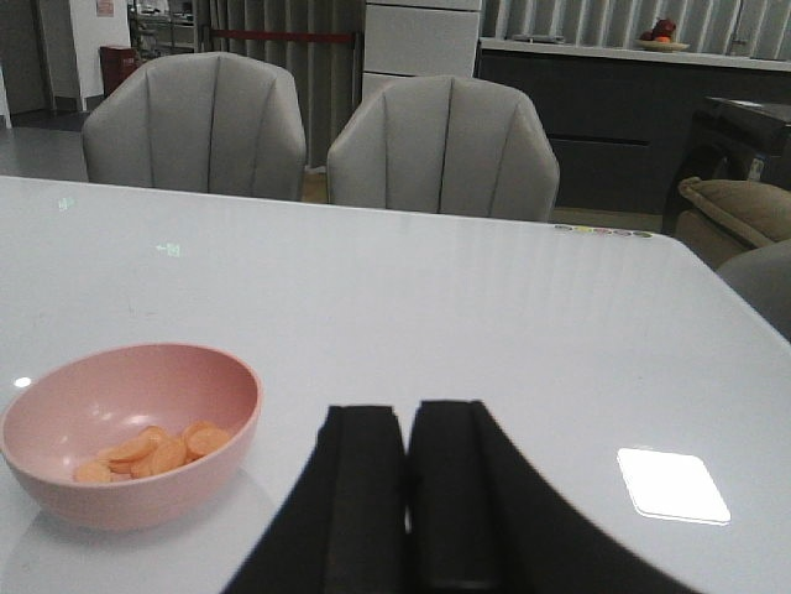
How far does the hand need to go straight ahead to be even with the pink bowl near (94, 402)? Measure in m.
Answer:
around 0.229 m
Need the left-right offset of the pink bowl wrt the fingertips. Measure in m.
Answer:
left 0.188 m
